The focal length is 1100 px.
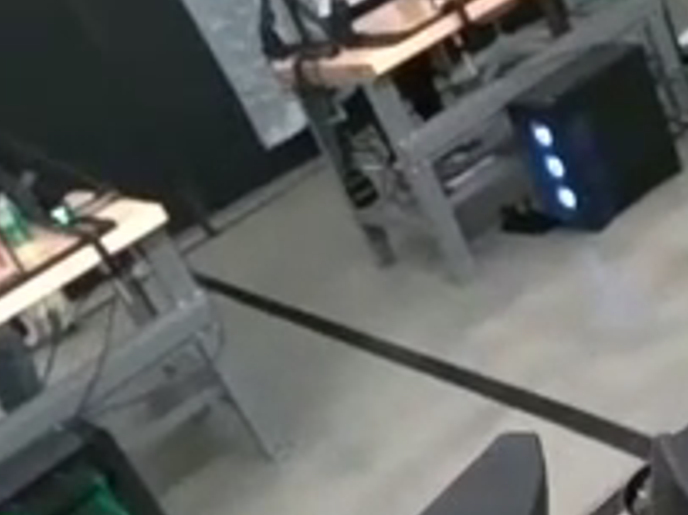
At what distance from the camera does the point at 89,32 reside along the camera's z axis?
4.105m

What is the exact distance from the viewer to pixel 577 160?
3.247m

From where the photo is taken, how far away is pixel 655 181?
11.071 ft

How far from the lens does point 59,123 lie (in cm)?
408.1

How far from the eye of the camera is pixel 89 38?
4.107 m
